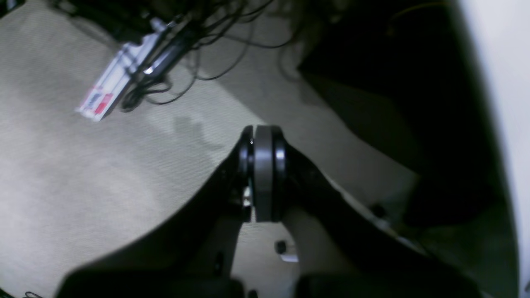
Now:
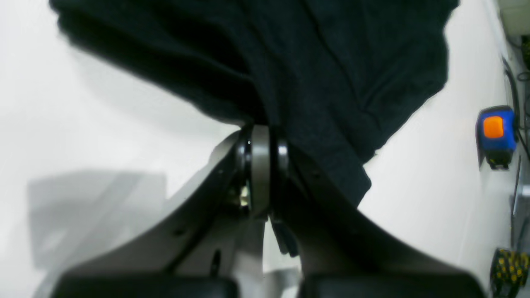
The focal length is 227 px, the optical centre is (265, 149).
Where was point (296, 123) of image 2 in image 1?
out of view
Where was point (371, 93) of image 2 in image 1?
out of view
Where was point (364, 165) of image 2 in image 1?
out of view
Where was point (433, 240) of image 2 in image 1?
out of view
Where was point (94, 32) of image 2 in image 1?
out of view
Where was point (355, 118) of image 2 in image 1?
out of view
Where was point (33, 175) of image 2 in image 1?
out of view
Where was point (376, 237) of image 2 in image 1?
on the gripper
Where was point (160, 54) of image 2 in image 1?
out of view
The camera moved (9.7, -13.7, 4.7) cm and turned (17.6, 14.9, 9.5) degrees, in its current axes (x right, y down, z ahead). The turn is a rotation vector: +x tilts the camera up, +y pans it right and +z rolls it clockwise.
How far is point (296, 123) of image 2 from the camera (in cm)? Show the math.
In image 1: out of view, so can't triangulate
Estimated depth ≈ 14.3 cm
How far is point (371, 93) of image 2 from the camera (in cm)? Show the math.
In image 1: out of view, so can't triangulate
Estimated depth ≈ 18.1 cm
